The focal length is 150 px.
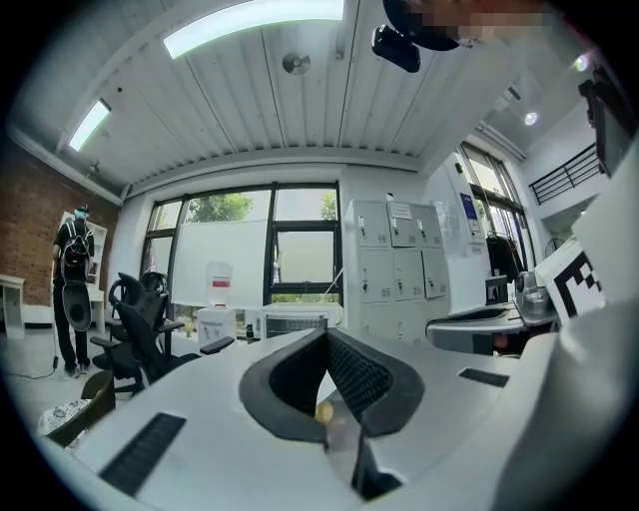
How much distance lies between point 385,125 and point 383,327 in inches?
85.03

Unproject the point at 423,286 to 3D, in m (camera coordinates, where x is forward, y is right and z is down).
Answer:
(1.122, 0.856, 0.276)

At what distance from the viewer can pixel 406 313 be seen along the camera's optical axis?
107.7cm

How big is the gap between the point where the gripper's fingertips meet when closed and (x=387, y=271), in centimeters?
115.7

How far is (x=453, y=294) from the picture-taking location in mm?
1089

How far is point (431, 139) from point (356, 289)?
7.156ft

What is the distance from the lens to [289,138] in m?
1.629

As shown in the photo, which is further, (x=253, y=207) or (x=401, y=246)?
(x=253, y=207)

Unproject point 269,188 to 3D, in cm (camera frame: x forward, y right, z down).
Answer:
(205.6, -78.1, -97.7)

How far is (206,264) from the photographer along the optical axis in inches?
71.65

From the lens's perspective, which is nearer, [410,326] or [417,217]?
[410,326]

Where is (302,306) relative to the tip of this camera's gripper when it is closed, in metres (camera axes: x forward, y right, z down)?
(0.656, -0.114, 0.223)

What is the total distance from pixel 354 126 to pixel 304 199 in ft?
3.814

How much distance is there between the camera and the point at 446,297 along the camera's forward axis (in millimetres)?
1102

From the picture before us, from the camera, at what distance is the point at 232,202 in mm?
2032

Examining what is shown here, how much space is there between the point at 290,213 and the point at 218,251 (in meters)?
1.147

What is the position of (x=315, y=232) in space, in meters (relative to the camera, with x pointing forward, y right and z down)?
(2.013, -0.096, -0.300)

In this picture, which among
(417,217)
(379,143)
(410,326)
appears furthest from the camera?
(379,143)

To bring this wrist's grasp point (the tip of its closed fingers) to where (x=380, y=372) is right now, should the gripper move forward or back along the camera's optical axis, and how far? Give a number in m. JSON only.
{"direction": "back", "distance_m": 0.056}

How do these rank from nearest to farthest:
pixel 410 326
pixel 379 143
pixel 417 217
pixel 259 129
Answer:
pixel 410 326 < pixel 417 217 < pixel 259 129 < pixel 379 143

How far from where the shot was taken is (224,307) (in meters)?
1.262

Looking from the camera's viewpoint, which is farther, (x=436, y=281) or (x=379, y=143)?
(x=379, y=143)

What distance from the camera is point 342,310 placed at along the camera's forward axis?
70.2 centimetres

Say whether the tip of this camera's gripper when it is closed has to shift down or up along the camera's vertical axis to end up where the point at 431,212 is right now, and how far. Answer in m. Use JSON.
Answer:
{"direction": "up", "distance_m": 0.470}

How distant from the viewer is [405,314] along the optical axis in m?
1.075

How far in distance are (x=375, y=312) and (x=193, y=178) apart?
2.935 metres

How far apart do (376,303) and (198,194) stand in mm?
3002
